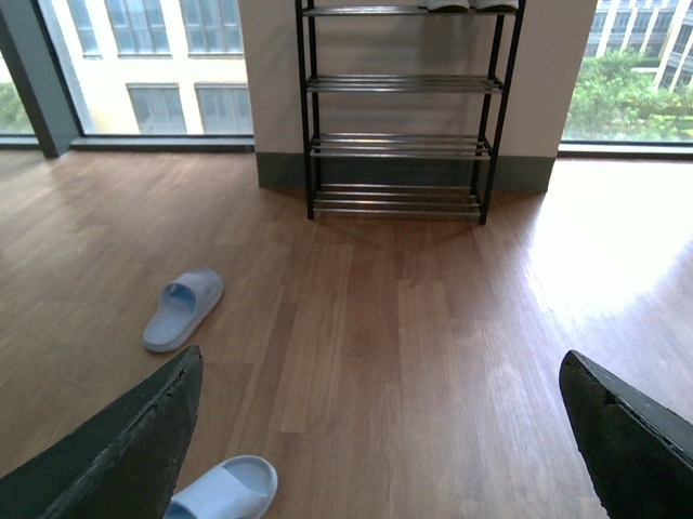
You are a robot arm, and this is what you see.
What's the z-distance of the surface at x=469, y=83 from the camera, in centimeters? Approximately 114.8 centimeters.
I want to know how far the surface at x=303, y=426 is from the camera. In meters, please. About 0.669 meters from the camera.
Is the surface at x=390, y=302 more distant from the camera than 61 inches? no
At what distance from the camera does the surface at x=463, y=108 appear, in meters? I'd estimate 1.246 meters.
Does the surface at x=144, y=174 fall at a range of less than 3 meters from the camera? yes
